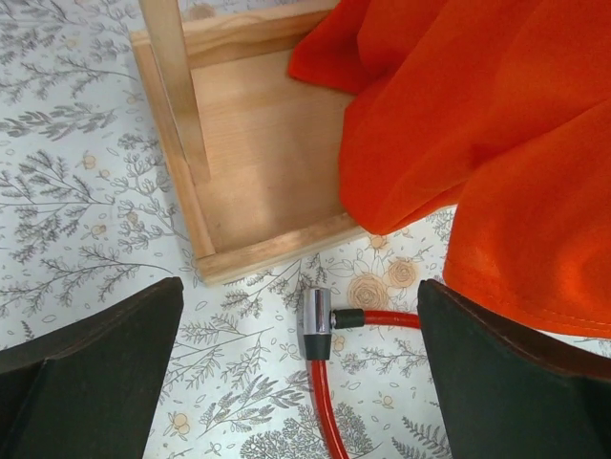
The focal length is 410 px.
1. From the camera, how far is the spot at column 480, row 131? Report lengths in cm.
~20.3 cm
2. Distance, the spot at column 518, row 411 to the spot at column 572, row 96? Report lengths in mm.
~131 mm
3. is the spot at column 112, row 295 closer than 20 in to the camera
yes
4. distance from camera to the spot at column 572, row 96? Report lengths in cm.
~15.7 cm
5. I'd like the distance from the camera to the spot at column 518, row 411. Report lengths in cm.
~8.0 cm
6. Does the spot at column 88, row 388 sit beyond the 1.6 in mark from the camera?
yes
